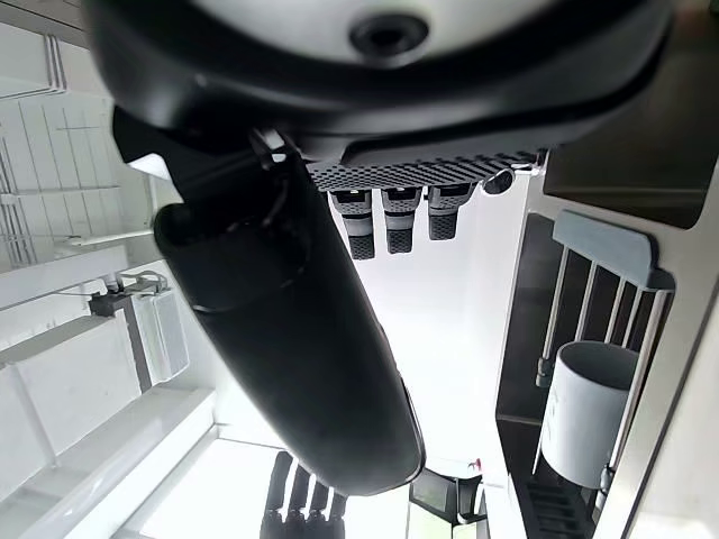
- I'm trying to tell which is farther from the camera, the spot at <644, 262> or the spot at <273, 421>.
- The spot at <644, 262>.
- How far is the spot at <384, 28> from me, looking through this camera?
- Approximately 4.2 centimetres.
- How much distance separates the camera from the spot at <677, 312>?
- Approximately 19.8 centimetres.
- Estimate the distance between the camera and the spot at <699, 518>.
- Approximately 15.7 centimetres.
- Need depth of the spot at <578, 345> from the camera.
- Approximately 36.0 centimetres.
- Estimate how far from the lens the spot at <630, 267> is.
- Approximately 24.3 centimetres.
